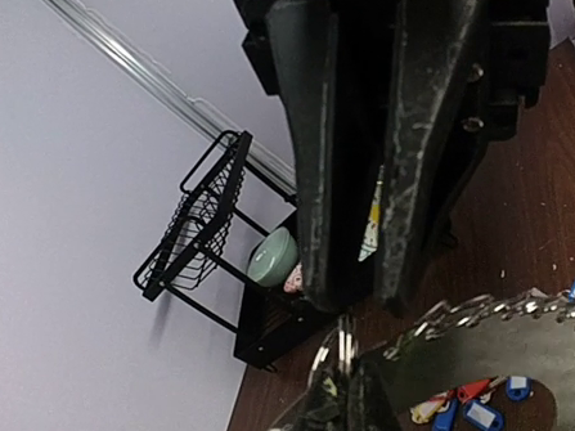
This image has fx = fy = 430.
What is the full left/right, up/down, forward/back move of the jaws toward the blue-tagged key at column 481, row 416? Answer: 12.4 centimeters to the right, 27.6 centimeters down, 14.4 centimeters forward
